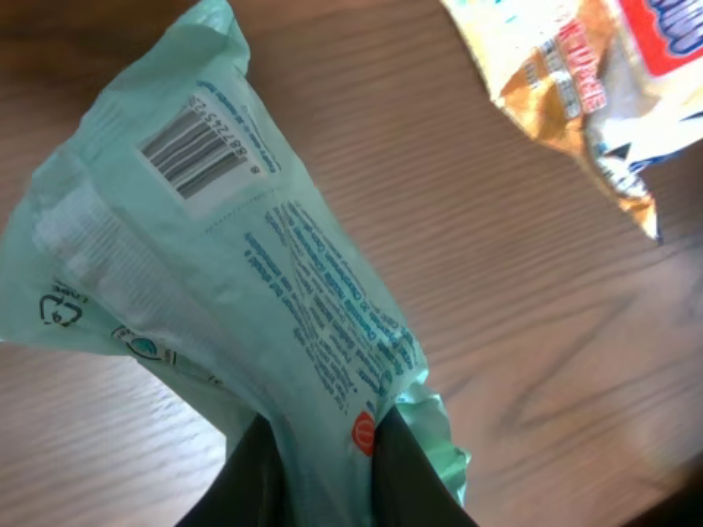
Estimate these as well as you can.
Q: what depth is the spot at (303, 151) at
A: The spot at (303, 151) is at a depth of 0.18 meters.
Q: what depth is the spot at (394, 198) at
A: The spot at (394, 198) is at a depth of 0.20 meters.
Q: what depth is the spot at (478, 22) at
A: The spot at (478, 22) is at a depth of 0.19 meters.
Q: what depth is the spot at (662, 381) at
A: The spot at (662, 381) is at a depth of 0.33 meters.
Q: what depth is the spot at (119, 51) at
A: The spot at (119, 51) is at a depth of 0.15 meters.
